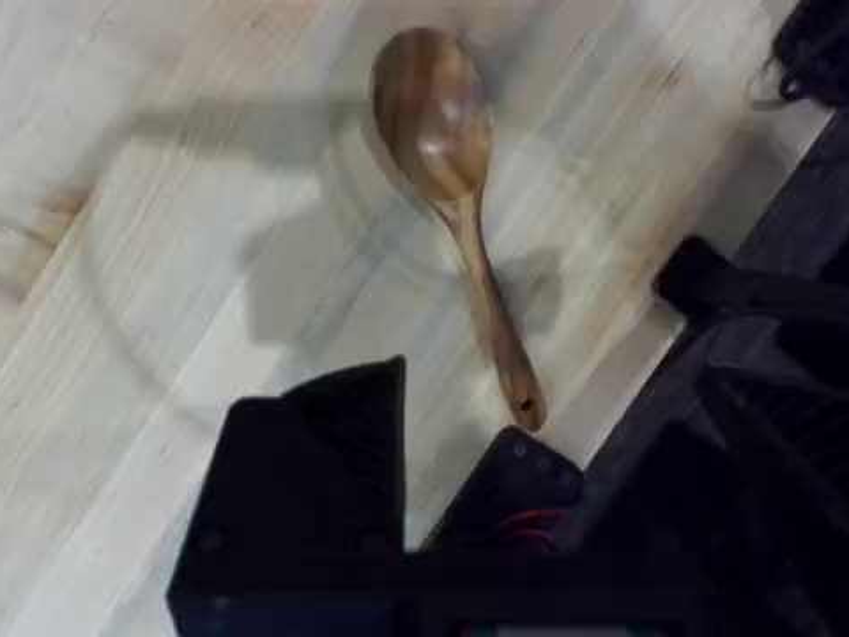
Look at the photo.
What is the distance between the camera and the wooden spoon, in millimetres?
353
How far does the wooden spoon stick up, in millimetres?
33
